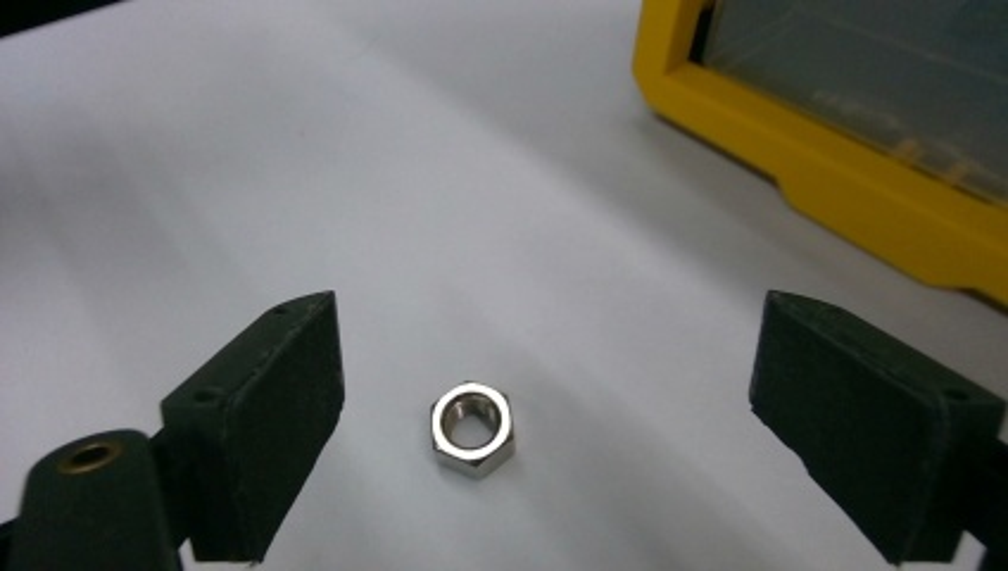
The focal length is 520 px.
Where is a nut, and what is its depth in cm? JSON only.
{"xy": [471, 398], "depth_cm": 13.5}
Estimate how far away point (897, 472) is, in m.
0.066
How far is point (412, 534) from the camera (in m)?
0.125
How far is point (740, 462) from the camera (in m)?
0.132
